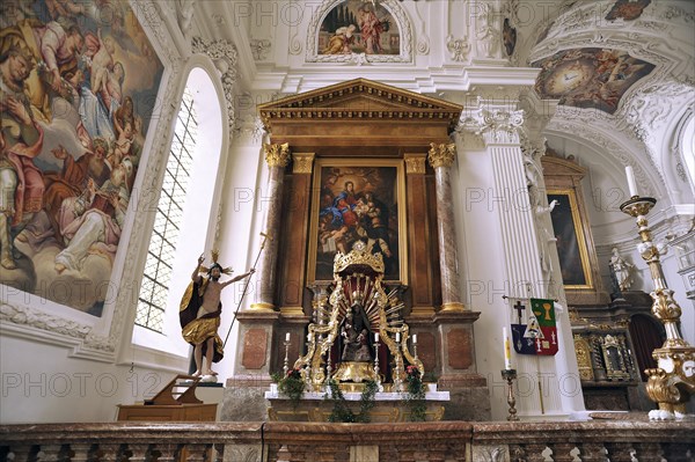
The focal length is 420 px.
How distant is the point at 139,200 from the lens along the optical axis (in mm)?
5074

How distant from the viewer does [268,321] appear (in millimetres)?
6379

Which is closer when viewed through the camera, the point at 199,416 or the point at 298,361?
the point at 199,416

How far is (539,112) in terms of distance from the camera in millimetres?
9211

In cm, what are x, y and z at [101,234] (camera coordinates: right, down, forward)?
(-259, 4, 441)

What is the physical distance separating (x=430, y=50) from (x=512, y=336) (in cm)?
616

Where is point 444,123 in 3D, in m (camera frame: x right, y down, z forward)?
(1.80, -2.01, 7.82)

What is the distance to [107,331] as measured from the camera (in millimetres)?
4398

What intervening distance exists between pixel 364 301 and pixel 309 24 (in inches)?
249

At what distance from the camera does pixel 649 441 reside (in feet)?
7.57

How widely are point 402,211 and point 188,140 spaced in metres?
4.10

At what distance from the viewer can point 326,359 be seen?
6.36 meters

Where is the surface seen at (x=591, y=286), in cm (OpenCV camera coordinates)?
(753, 172, 1295)

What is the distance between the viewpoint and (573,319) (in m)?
12.5

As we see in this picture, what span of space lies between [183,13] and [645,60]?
486 inches

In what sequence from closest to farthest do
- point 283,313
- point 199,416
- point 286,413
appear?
point 199,416 → point 286,413 → point 283,313

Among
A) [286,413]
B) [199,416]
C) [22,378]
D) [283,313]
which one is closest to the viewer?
[22,378]

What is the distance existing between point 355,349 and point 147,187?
3.59 m

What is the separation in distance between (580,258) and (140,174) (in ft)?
42.1

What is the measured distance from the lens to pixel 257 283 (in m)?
6.76

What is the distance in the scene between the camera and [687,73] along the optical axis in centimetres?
1157

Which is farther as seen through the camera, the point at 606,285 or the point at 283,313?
the point at 606,285

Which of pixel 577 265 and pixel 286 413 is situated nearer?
pixel 286 413
